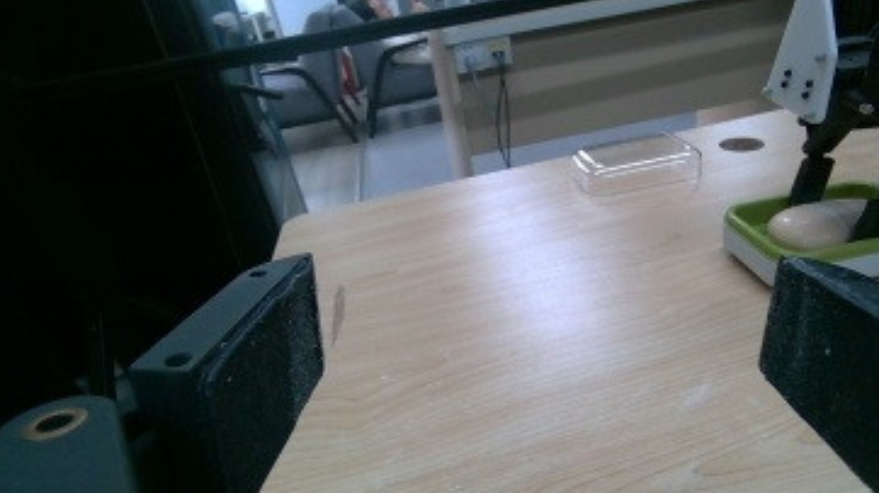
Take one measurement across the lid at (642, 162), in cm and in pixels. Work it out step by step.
Physical size ~ 13.2 cm
Endpoints: (575, 175), (696, 153)
Apparent size = sqrt((696 - 575)**2 + (175 - 153)**2) = 123 px
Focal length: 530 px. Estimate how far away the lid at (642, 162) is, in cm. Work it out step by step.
Distance from the camera = focal length * physical size / apparent size = 530 * 13.2 / 123 = 56.9 cm
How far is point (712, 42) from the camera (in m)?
1.49
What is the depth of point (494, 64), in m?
1.49
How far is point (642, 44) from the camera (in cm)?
147.7
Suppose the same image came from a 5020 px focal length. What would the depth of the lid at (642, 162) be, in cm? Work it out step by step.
Distance from the camera = focal length * physical size / apparent size = 5020 * 13.2 / 123 = 538.7 cm
